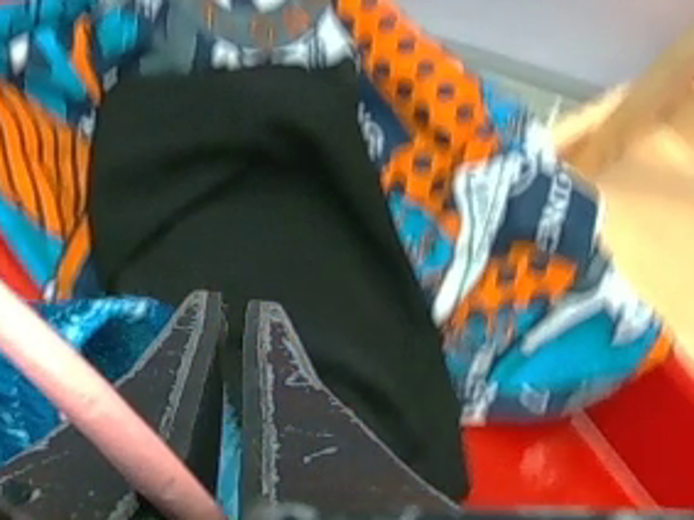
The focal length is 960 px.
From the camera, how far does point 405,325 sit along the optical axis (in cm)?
49.8

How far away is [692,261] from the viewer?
2.227 ft

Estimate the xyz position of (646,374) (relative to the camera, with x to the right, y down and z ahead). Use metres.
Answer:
(0.159, 0.060, 0.528)

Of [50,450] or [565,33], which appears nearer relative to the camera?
[50,450]

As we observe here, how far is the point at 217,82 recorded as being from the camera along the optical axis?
46.7cm

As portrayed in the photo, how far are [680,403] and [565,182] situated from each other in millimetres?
131

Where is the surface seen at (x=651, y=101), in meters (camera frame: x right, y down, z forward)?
(0.192, -0.101, 0.618)

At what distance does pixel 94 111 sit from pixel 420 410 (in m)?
0.224

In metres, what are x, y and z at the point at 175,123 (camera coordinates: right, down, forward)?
(-0.083, -0.065, 0.454)

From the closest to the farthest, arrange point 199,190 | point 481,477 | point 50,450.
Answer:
point 50,450 < point 199,190 < point 481,477

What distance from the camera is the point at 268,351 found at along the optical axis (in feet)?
0.380

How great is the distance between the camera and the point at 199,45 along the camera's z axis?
0.555 meters

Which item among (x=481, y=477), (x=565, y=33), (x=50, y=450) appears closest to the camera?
(x=50, y=450)

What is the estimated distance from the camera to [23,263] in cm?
40.4

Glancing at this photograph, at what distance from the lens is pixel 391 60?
1.876 feet

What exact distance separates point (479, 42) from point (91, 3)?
334 mm

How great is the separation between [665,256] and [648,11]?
18.3 centimetres

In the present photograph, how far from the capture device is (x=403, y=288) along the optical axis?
19.69 inches

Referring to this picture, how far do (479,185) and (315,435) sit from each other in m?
0.460

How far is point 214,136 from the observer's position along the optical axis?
449mm

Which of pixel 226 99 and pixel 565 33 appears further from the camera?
pixel 565 33

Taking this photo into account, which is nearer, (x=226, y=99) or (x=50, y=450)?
(x=50, y=450)

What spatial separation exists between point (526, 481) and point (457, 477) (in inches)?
2.27
